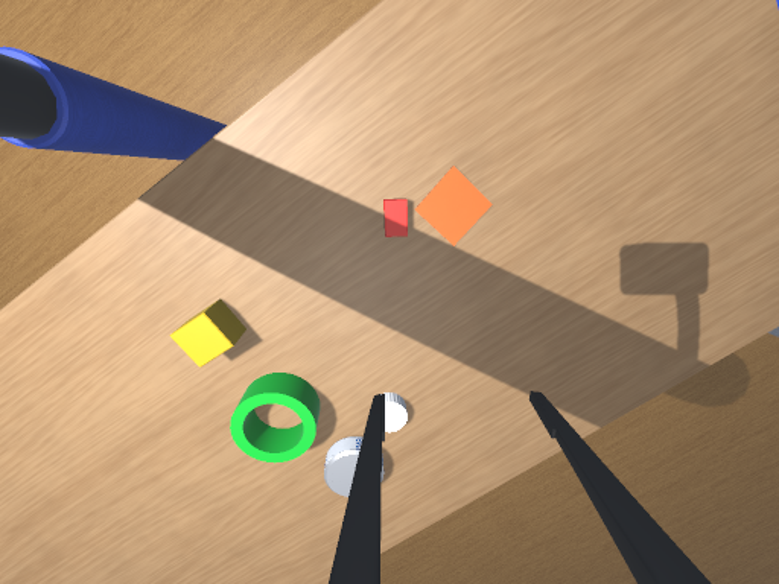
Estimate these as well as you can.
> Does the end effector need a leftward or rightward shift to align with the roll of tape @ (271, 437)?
left
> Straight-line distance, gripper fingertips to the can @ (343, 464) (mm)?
around 400 millimeters
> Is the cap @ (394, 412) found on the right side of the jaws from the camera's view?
no
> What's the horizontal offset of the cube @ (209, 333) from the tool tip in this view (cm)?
left by 23.3 centimeters
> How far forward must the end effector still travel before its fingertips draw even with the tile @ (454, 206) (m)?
around 0.304 meters
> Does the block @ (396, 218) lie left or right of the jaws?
left
